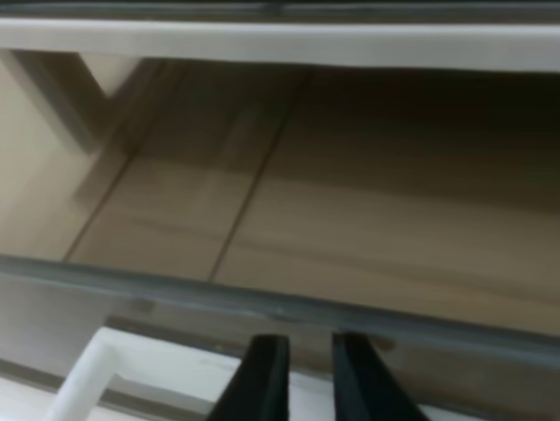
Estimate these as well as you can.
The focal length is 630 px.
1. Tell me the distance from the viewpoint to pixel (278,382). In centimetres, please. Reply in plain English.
10.0 cm.
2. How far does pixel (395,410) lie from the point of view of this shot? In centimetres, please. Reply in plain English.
Pixel (395,410) sits about 8.8 cm away.
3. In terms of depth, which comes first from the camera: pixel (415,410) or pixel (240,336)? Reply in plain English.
Pixel (415,410), it seems.
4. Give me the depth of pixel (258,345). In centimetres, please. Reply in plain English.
11.0 cm or so.
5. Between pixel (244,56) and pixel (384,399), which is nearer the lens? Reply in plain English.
The closer one is pixel (384,399).
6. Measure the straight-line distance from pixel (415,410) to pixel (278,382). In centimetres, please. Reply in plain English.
approx 2.2 cm
